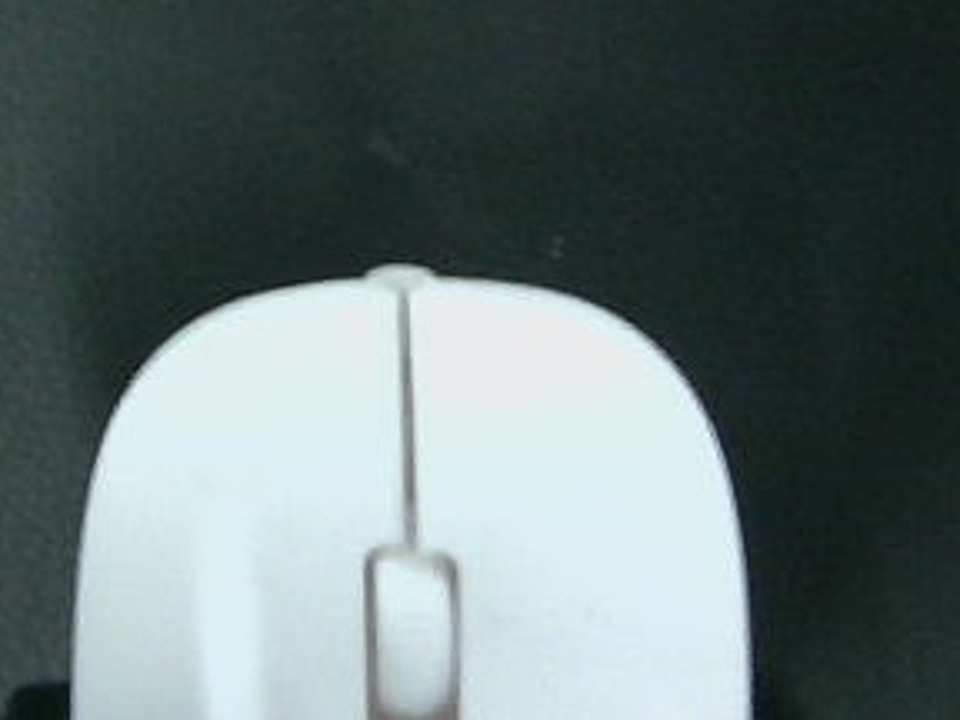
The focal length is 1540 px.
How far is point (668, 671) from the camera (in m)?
0.13
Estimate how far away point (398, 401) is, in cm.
13.0
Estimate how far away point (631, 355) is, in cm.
13.0
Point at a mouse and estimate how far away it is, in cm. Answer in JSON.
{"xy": [415, 631], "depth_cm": 13.1}
